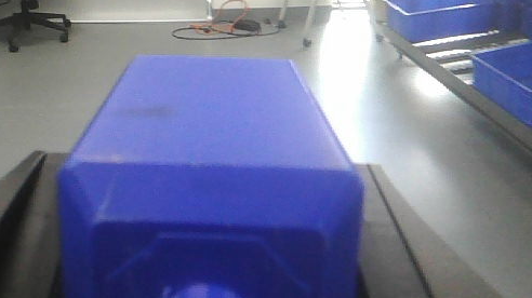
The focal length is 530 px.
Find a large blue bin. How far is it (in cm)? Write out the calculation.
Location: (211, 184)
Edge pixels: (60, 208), (360, 208)
Apparent size = 360 - 60 = 300 px
Actual size ~ 4.2 cm
Depth = focal length * actual size / apparent size = 530 * 4.2 / 300 = 7.4 cm
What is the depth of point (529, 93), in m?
1.44
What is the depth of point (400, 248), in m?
0.08
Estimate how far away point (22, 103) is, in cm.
256.9
